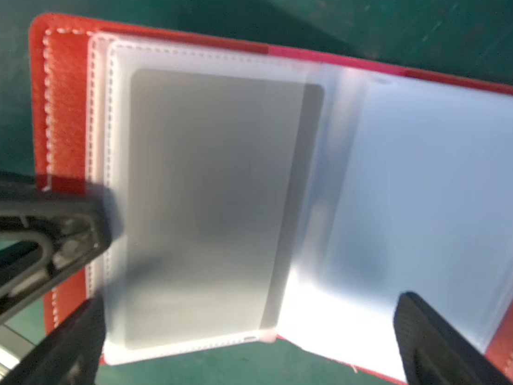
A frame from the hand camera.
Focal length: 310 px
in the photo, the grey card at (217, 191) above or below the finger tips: above
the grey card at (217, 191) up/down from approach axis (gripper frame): up 4 centimetres
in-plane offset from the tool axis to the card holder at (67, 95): left 4 centimetres and up 6 centimetres
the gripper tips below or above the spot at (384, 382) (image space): above
